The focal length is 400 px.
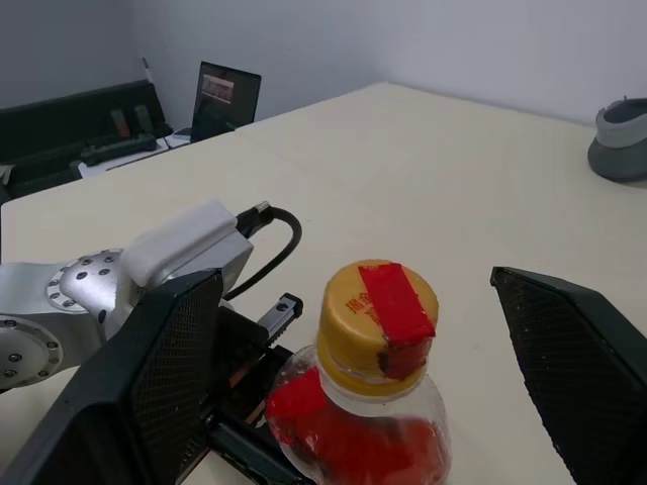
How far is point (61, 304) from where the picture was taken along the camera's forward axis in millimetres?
205

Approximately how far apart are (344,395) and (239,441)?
3.72 inches

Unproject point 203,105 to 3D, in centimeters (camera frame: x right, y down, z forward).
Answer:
(-30.1, -35.9, 104.0)

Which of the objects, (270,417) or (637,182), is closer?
(270,417)

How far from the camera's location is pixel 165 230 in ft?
0.477

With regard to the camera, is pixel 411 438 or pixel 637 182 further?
pixel 637 182

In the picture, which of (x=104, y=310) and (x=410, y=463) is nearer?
(x=410, y=463)

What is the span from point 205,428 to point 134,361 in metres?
0.137

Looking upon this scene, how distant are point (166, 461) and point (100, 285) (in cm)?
16.6

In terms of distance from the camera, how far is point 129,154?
1.154m

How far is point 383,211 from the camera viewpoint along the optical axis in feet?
1.540

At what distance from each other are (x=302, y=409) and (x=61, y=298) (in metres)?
0.162

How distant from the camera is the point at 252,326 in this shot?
192 millimetres

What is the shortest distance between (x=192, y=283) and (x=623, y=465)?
0.274 feet

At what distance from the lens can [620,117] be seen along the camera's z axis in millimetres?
454

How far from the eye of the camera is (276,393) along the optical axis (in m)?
0.126

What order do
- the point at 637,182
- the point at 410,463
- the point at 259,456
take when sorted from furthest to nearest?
the point at 637,182 → the point at 259,456 → the point at 410,463

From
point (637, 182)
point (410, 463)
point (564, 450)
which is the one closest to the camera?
point (564, 450)

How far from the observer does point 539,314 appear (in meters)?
0.083

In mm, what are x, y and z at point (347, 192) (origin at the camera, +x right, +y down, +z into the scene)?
(37, -64, 514)

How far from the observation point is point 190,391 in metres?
0.077

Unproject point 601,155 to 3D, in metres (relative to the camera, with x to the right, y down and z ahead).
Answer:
(0.332, -0.103, 0.463)

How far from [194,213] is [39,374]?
0.503 feet
